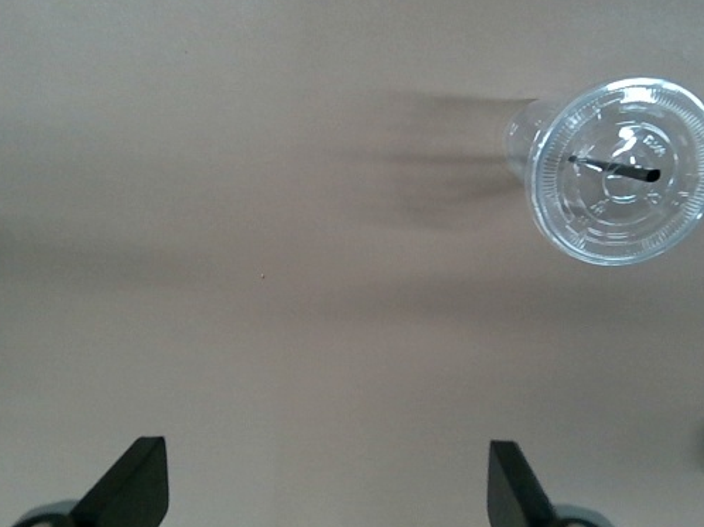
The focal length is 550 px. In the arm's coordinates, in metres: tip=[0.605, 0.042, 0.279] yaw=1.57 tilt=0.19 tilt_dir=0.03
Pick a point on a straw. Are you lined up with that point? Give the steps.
Straw: at (621, 168)
Spot straight below the gripper: (350, 224)
Gap right in the image ≈ 0.143 m
Gap up in the image ≈ 0.064 m
Image right, in the arm's axes = (cos(yaw), sin(yaw)) = (cos(1.57), sin(1.57)) = (0.001, 1.000)
Image up, in the arm's axes = (-sin(yaw), cos(yaw)) = (-1.000, 0.001)
Move = gap right × image right + gap up × image up = 0.143 × (0.001, 1.000) + 0.064 × (-1.000, 0.001) = (-0.064, 0.143) m
Target = tip + move = (0.605, 0.042) + (-0.064, 0.143) = (0.541, 0.185) m
Distance to move = √((-0.064)² + 0.143²) = 0.157 m
Lined up (within 0.02 m)? 0.157 ≥ 0.02, so no
